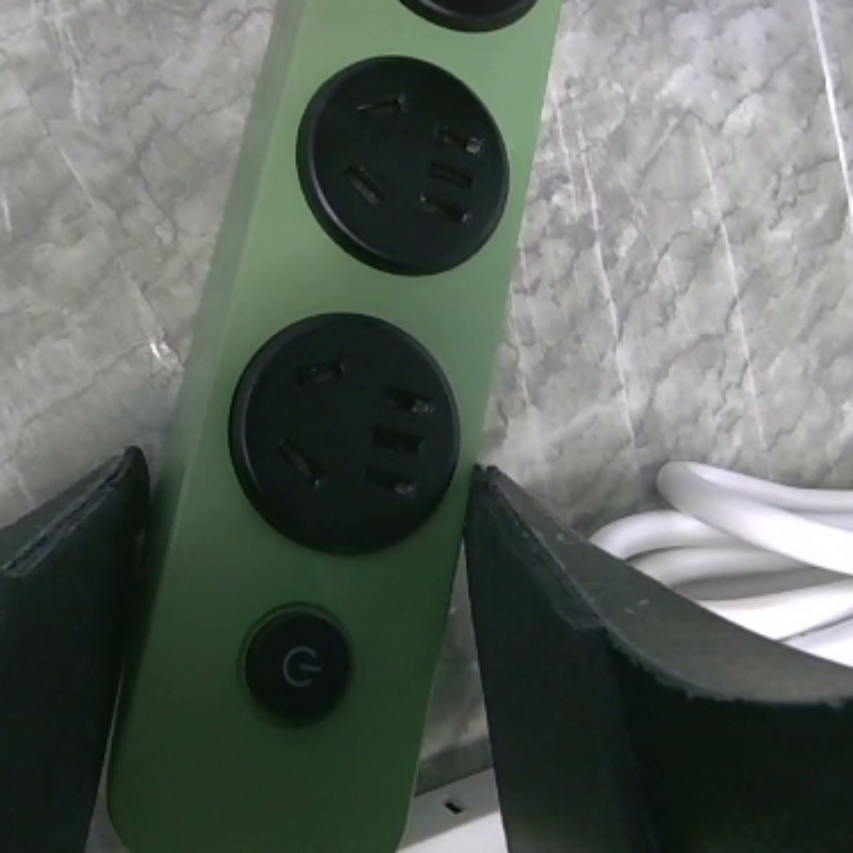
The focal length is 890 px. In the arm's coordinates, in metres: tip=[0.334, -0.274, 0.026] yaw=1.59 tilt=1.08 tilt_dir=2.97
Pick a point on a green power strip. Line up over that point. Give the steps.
Green power strip: at (330, 415)
Spot straight below the gripper: (305, 482)
Offset right in the picture ≈ -0.004 m
Offset up in the picture ≈ 0.008 m
Picture right, in the arm's axes = (cos(yaw), sin(yaw)) = (cos(1.59), sin(1.59)) = (-0.019, 1.000)
Picture up, in the arm's axes = (-sin(yaw), cos(yaw)) = (-1.000, -0.019)
Move = offset right × picture right + offset up × picture up = -0.004 × (-0.019, 1.000) + 0.008 × (-1.000, -0.019) = (-0.008, -0.004) m
New position = tip + move = (0.334, -0.274) + (-0.008, -0.004) = (0.326, -0.278) m
Distance to move = √((-0.008)² + (-0.004)²) = 0.009 m
Lined up already (within 0.02 m)? 0.009 < 0.02, so yes
